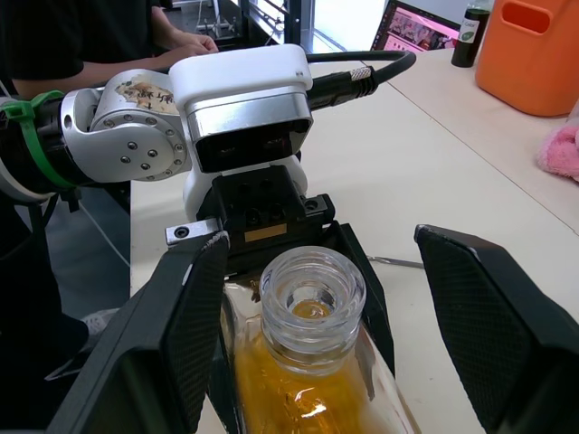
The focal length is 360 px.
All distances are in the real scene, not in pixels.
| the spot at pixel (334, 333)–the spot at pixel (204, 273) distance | 41 mm. |
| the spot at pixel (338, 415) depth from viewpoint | 102 mm. |
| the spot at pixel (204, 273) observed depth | 78 mm. |
